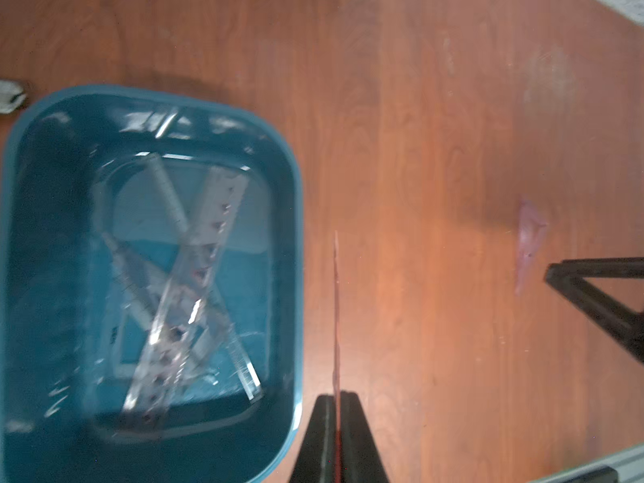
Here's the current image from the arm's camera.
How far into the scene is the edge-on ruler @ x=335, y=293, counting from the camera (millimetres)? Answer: 269
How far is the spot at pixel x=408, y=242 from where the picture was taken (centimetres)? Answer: 30.4
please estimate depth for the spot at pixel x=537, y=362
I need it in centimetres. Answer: 35.0
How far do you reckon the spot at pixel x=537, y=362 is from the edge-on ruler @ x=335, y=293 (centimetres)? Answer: 31.4
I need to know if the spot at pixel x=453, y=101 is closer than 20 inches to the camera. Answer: Yes.
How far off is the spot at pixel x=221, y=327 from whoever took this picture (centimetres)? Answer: 24.3
